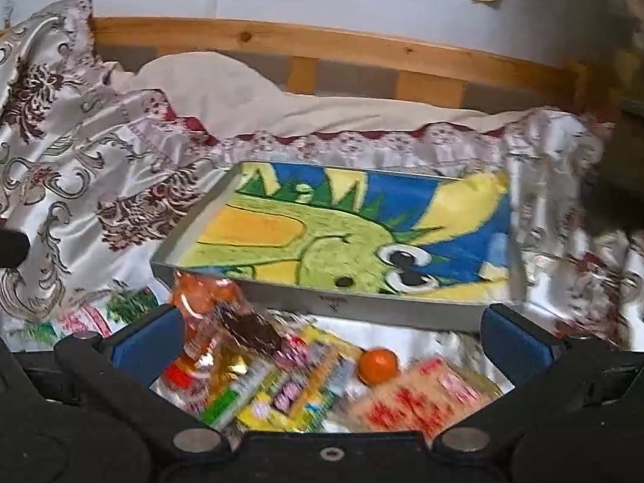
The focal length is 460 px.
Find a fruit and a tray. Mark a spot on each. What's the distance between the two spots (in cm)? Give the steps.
Fruit: at (378, 365), depth ≈ 34.2 cm
Tray: at (328, 303), depth ≈ 38.9 cm
Difference in the image plane ≈ 5.7 cm
Depth difference = 38.9 - 34.2 = 4.7 cm
Straight-line distance = √(difference in the image plane² + depth difference²) = √(5.7² + 4.7²) = 7.4 cm
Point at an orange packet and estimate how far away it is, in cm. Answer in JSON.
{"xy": [204, 299], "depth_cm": 35.3}
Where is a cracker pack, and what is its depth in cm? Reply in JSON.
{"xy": [413, 399], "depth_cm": 31.2}
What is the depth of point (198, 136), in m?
0.67
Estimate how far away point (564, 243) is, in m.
0.47
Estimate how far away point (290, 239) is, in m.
0.52
